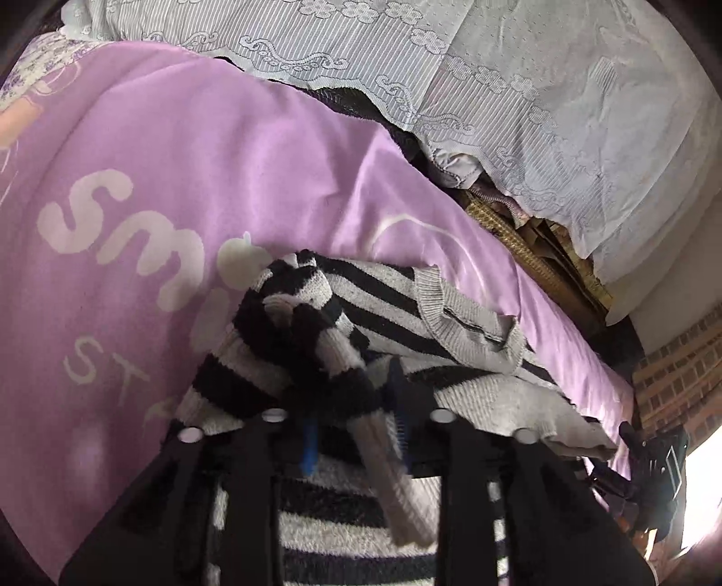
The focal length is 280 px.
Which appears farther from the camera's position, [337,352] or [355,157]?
[355,157]

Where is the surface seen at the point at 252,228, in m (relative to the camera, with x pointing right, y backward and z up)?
(-0.066, -0.164, 0.042)

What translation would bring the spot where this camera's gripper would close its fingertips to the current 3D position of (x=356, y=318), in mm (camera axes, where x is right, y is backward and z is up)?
(-1, -47, 20)

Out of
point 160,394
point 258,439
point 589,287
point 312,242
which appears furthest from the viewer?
point 589,287

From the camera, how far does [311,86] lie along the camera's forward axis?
0.340m

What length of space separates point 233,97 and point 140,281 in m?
0.222

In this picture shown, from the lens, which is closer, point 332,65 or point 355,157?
point 355,157

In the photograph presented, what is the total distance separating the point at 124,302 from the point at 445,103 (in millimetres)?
463

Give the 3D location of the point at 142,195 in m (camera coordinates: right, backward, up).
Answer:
(-0.126, -0.120, 0.059)

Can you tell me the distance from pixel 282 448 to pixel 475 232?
0.316 metres

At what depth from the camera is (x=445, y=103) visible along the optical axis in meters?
0.344

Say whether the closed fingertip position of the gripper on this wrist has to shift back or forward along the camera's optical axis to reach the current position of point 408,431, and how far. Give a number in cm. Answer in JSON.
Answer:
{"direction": "back", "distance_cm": 5.4}

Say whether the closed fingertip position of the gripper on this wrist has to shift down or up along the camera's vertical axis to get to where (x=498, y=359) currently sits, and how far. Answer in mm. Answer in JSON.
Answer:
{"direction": "down", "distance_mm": 28}

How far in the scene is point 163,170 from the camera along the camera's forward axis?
135mm

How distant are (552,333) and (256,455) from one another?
0.391 metres

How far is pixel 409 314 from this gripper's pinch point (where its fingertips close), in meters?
0.087

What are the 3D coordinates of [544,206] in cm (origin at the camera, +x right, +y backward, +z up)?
(34.8, -41.2, 16.5)

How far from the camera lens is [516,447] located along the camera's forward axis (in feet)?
0.203

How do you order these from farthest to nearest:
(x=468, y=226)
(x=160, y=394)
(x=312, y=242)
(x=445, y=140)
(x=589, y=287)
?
(x=589, y=287) > (x=445, y=140) > (x=468, y=226) > (x=312, y=242) > (x=160, y=394)

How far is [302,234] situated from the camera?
0.192m

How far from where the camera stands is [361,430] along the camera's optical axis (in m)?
0.088

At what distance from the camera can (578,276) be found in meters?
0.524

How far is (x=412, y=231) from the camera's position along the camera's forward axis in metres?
0.255

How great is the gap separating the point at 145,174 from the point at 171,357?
11.9 centimetres

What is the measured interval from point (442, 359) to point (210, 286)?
16.3cm

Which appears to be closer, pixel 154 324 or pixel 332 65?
pixel 154 324

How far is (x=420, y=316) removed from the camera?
21.1cm
